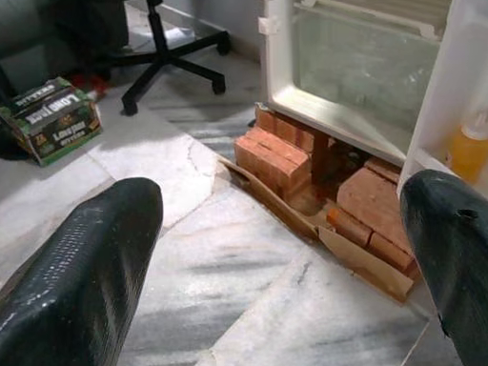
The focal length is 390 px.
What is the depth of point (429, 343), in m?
0.741
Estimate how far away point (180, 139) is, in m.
1.222
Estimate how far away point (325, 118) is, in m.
0.876
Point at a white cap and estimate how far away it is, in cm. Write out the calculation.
Pixel: (477, 130)
Endpoints: (471, 119), (487, 140)
Size in pixels = sqrt((487 - 471)^2 + (140 - 119)^2) = 26 px
Physical size ≈ 3.4 cm
Depth = focal length * physical size / size in pixels = 390 * 3.4 / 26 = 51.0 cm
